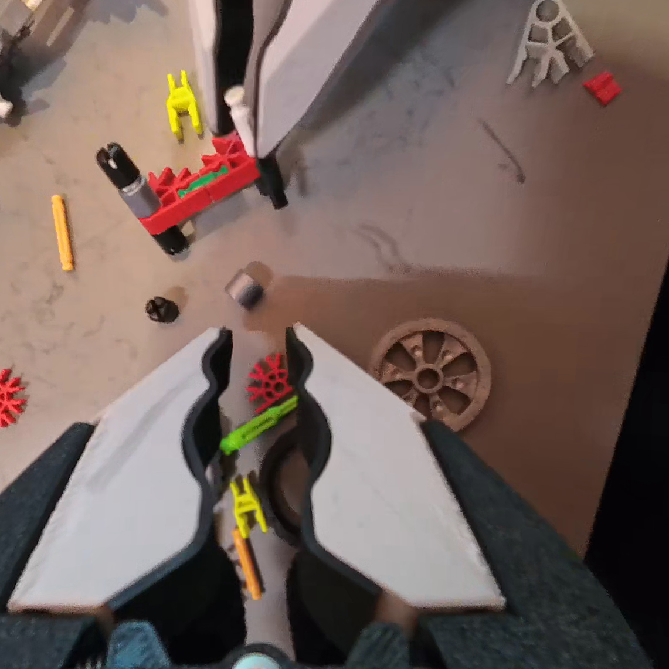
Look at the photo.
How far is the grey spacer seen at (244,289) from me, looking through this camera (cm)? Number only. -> 15.6
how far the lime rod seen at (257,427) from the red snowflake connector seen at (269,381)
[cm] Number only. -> 1.6
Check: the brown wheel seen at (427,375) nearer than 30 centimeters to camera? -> Yes.
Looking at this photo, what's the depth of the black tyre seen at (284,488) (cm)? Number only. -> 16.0
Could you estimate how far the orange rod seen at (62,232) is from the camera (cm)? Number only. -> 15.7
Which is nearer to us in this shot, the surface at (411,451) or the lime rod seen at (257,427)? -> surface at (411,451)
